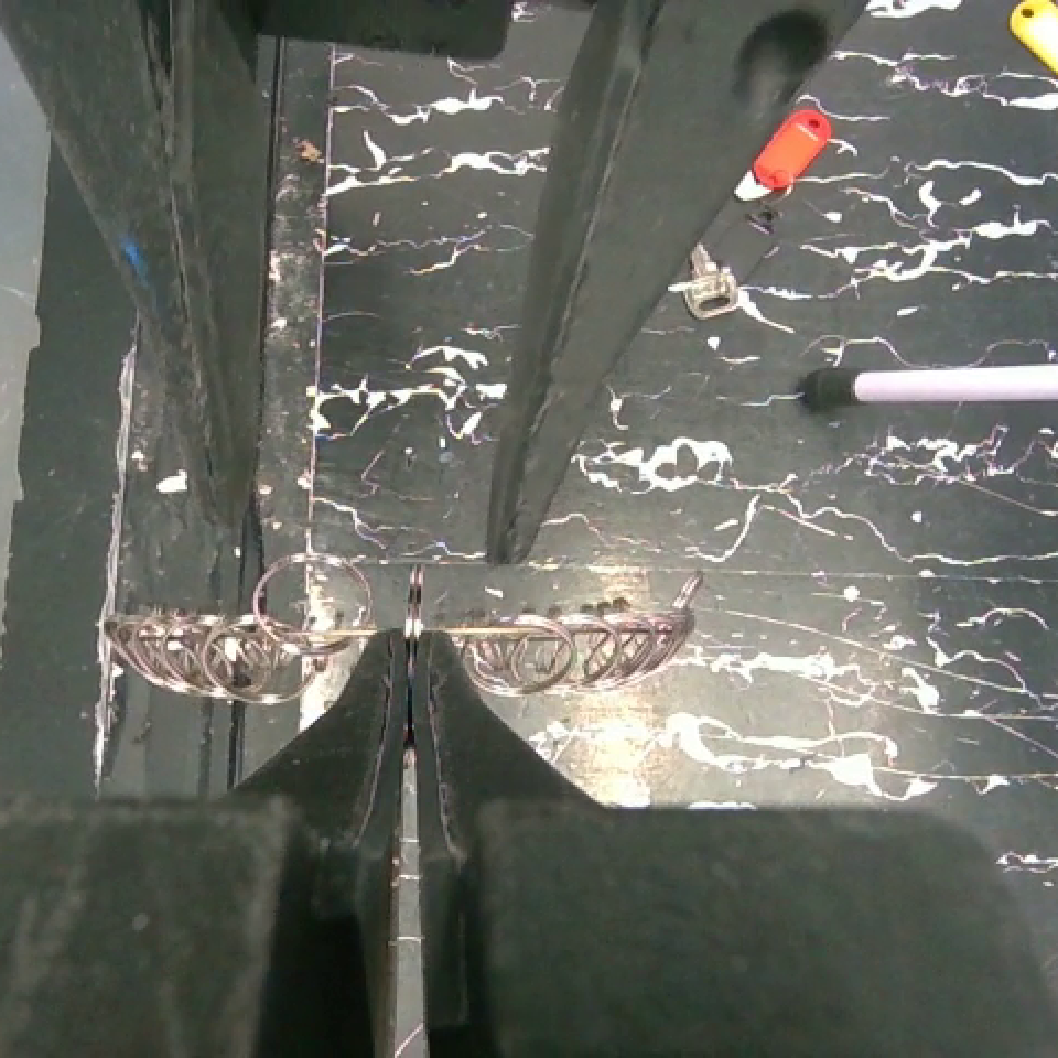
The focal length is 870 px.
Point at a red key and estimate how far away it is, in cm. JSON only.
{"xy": [805, 133], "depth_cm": 43.3}
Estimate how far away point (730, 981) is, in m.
0.03
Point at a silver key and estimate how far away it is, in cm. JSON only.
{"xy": [713, 292], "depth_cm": 42.5}
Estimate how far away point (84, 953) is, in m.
0.03
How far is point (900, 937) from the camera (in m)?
0.03
